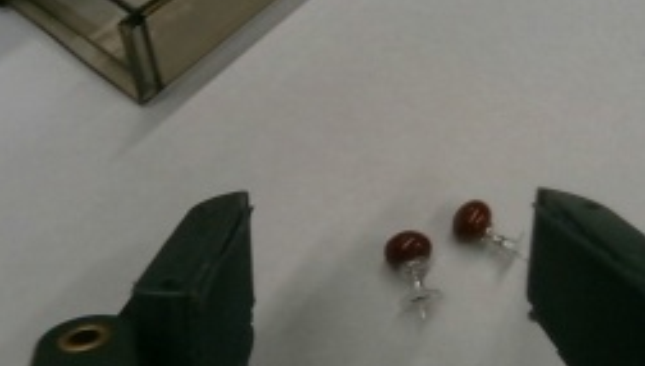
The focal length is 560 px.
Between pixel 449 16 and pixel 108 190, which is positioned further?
pixel 449 16

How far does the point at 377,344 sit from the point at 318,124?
6.4 cm

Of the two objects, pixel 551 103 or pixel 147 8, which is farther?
pixel 551 103

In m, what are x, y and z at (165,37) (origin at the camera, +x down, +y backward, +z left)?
(-0.038, -0.147, 0.041)

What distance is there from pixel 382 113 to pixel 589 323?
0.096 m

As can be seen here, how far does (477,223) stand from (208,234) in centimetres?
7.5

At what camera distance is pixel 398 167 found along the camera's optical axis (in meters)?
0.153

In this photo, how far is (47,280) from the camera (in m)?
0.130

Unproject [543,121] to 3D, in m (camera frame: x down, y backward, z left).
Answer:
(-0.018, -0.164, -0.066)

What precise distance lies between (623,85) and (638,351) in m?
0.132

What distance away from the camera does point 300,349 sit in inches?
4.90

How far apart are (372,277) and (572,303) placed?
59 mm

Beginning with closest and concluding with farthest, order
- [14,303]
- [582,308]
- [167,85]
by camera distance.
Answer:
1. [582,308]
2. [14,303]
3. [167,85]

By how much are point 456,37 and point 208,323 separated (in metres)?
0.141

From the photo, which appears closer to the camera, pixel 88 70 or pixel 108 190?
pixel 108 190

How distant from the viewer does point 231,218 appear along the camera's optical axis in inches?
3.50

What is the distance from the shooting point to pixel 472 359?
125mm

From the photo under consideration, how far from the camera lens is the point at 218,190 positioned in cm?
14.5

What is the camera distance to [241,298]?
8.9cm

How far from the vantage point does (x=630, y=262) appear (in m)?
0.070

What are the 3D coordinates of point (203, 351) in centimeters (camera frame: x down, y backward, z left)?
(2.1, -7.0, 1.5)

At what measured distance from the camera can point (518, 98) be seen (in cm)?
16.9

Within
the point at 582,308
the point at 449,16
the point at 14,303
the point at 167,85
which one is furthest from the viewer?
the point at 449,16
